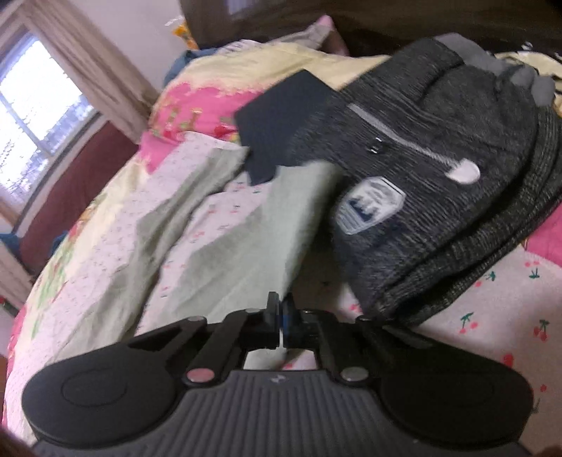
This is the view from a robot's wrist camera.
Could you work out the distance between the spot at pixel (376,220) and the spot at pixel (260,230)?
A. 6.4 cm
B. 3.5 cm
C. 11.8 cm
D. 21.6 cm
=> C.
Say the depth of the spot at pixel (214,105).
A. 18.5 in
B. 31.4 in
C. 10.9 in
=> A.
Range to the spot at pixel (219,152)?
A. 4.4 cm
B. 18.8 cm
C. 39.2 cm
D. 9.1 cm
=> C.
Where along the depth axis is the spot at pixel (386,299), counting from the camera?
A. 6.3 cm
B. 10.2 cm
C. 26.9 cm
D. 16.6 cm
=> B.
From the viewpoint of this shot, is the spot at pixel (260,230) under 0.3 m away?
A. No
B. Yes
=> B.
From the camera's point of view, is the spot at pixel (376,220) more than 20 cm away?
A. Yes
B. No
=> B.
